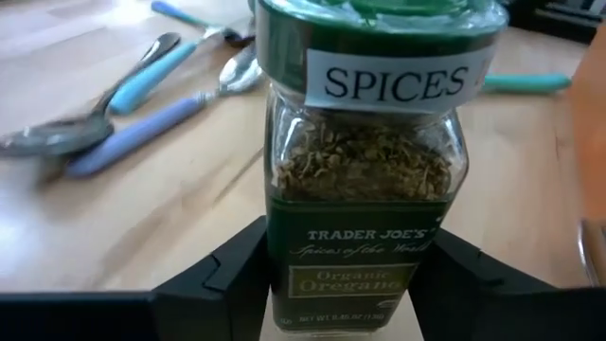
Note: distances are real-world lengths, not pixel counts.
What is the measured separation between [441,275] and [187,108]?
18.9 centimetres

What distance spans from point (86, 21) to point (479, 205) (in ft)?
1.287

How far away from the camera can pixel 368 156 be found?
0.060 m

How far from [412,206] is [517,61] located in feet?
1.221

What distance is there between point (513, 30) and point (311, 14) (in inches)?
19.39

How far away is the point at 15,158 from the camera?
142 mm

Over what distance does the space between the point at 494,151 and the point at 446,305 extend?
18.7cm

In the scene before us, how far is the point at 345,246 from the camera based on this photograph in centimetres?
7.4

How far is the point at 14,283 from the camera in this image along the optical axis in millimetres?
123

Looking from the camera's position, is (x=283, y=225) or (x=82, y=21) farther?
(x=82, y=21)

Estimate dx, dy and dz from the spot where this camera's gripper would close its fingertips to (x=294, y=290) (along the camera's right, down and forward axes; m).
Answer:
(-0.013, 0.013, -0.025)

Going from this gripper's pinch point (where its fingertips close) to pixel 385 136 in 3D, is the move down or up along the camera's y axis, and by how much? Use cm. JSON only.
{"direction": "up", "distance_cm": 2.6}

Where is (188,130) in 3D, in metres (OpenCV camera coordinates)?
(-0.077, -0.029, 0.202)

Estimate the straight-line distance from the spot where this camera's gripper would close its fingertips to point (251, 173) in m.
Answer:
0.084

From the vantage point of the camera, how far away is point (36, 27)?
11.32 inches

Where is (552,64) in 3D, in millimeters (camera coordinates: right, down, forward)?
(276, -122, 340)

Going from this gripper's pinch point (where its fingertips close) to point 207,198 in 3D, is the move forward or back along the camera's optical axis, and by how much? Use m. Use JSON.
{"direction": "forward", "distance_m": 0.054}

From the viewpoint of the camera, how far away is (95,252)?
5.35 inches

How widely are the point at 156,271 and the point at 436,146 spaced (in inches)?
4.94

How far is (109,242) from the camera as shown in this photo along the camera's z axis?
0.140 metres

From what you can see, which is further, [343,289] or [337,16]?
[343,289]

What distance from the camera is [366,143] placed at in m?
0.060

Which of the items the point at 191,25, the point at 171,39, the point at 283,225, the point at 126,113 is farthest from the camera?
the point at 191,25

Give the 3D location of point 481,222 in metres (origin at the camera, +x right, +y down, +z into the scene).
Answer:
(0.099, 0.027, 0.171)

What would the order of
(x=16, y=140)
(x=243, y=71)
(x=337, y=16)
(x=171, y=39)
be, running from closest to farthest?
(x=337, y=16) → (x=16, y=140) → (x=243, y=71) → (x=171, y=39)

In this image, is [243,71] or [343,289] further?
[243,71]

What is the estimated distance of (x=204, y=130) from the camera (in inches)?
8.00
